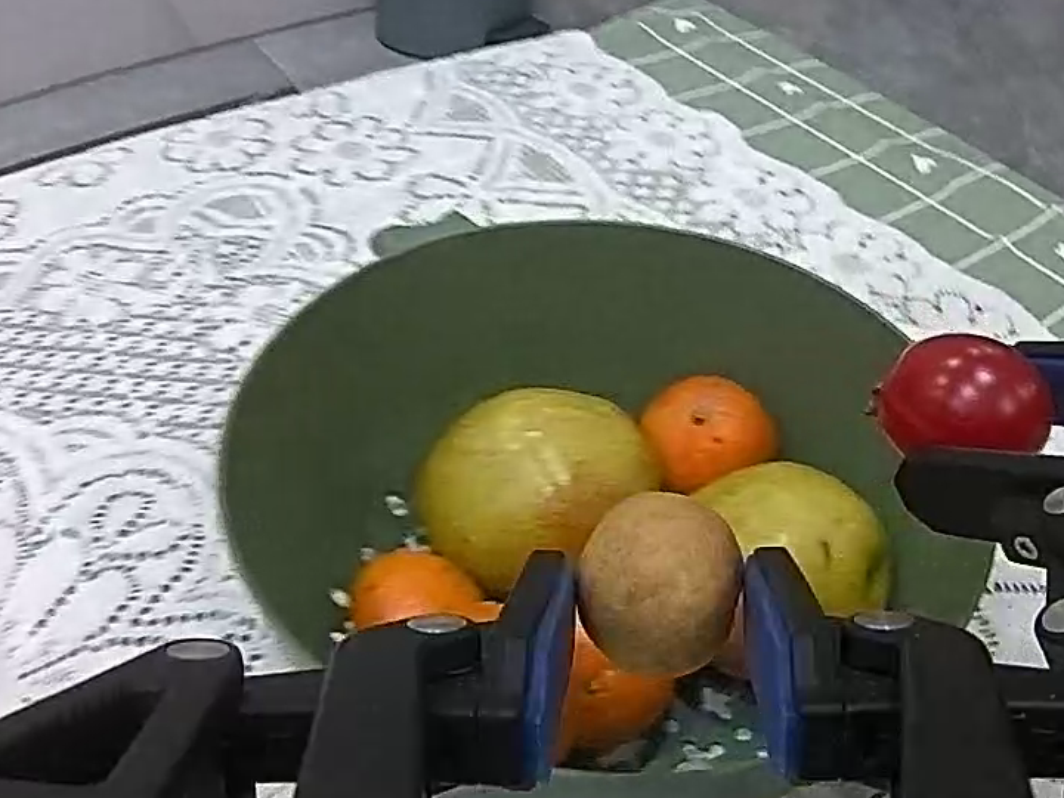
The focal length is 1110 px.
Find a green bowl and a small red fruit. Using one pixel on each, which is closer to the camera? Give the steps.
Green bowl: pixel (619, 311), depth ≈ 35.1 cm
Small red fruit: pixel (956, 390), depth ≈ 20.7 cm
Compare the depths: 20.7 < 35.1
Closer: small red fruit
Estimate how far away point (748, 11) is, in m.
1.828
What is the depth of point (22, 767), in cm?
7.3
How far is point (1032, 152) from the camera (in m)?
1.534
